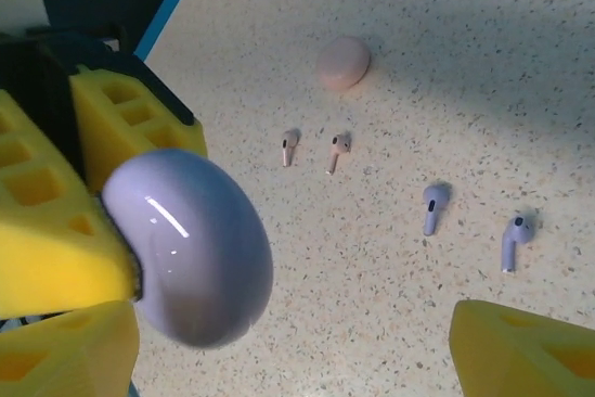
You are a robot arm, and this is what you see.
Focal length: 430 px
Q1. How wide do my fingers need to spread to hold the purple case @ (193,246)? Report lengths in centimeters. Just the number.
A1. 2.8

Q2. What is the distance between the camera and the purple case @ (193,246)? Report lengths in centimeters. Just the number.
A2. 8.7

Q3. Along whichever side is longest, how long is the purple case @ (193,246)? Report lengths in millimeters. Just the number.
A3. 46

